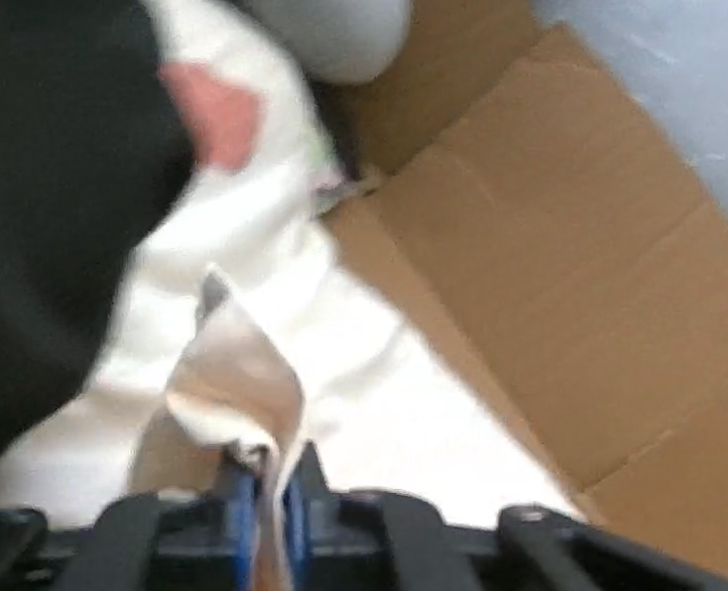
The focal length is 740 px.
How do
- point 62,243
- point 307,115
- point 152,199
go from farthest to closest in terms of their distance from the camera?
point 307,115 → point 152,199 → point 62,243

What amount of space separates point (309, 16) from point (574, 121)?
0.253m

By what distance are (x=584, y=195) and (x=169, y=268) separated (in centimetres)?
37.8

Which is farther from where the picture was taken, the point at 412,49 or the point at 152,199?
the point at 412,49

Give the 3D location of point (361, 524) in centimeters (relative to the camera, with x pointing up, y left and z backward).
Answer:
(-3.5, 0.0, -10.8)

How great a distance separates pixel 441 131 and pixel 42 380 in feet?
1.644

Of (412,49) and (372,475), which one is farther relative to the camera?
(412,49)

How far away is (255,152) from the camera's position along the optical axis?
0.350 m

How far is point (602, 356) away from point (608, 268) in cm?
7.0

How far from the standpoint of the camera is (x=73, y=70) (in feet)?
0.494

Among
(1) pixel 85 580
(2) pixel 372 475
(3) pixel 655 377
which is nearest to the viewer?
(1) pixel 85 580

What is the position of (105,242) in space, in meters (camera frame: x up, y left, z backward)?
(0.012, 0.059, -0.160)

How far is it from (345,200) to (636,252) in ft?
0.782

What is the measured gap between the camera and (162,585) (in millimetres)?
91

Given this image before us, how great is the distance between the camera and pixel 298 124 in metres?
0.390

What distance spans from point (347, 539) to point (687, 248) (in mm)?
502

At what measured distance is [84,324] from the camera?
159mm

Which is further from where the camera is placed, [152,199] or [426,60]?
[426,60]

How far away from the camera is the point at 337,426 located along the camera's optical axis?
317 millimetres

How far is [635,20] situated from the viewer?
54.7cm

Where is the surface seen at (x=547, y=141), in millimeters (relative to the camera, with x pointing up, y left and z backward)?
(121, -149, -563)

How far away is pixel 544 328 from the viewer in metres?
0.580

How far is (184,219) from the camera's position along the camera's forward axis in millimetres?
301
